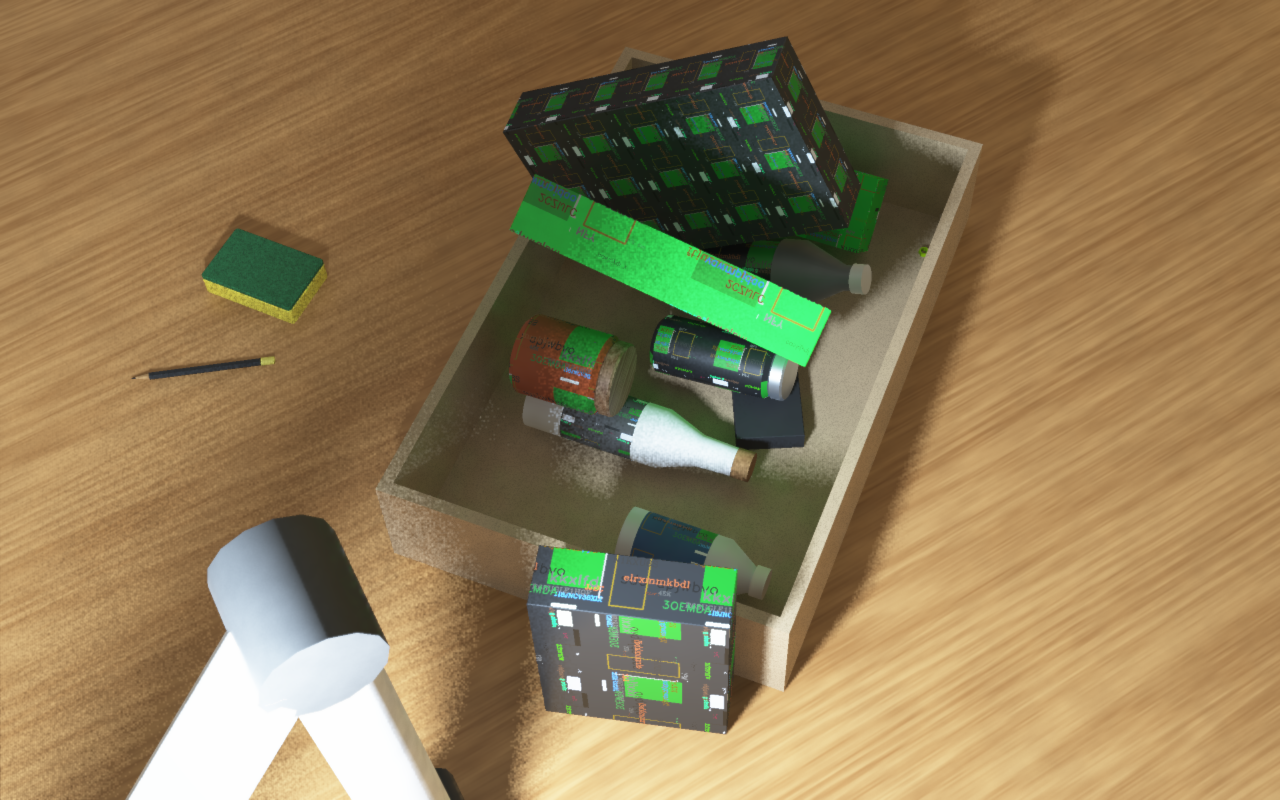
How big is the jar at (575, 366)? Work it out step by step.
Real span: about 11.8 cm
Edge pixels: (513, 348), (631, 383)
Span in the image = sqrt((631 - 513)^2 + (383 - 348)^2) = 123 px
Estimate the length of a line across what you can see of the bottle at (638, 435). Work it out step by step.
Real span: about 6.0 cm
Edge pixels: (630, 459), (650, 402)
Span in the image = sqrt((650 - 630)^2 + (459 - 402)^2) = 60 px
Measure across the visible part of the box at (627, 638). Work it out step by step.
Real span: about 17.1 cm
Edge pixels: (531, 627), (734, 652)
Span in the image = sqrt((734 - 531)^2 + (652 - 627)^2) = 205 px
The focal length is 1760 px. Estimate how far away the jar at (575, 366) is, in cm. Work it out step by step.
Distance = focal length * real span / span in the image = 1760 * 11.8 / 123 = 168.8 cm
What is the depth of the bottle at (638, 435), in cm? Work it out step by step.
Distance = focal length * real span / span in the image = 1760 * 6.0 / 60 = 176.0 cm
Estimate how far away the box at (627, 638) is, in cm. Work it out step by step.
Distance = focal length * real span / span in the image = 1760 * 17.1 / 205 = 146.8 cm
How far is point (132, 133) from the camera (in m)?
2.019
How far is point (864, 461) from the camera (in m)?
1.664
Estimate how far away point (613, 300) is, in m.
1.862
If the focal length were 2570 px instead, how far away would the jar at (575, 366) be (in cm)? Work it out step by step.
Distance = focal length * real span / span in the image = 2570 * 11.8 / 123 = 246.6 cm
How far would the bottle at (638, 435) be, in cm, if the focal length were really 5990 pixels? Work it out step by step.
Distance = focal length * real span / span in the image = 5990 * 6.0 / 60 = 599.0 cm
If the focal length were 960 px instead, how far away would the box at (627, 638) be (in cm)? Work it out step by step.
Distance = focal length * real span / span in the image = 960 * 17.1 / 205 = 80.1 cm
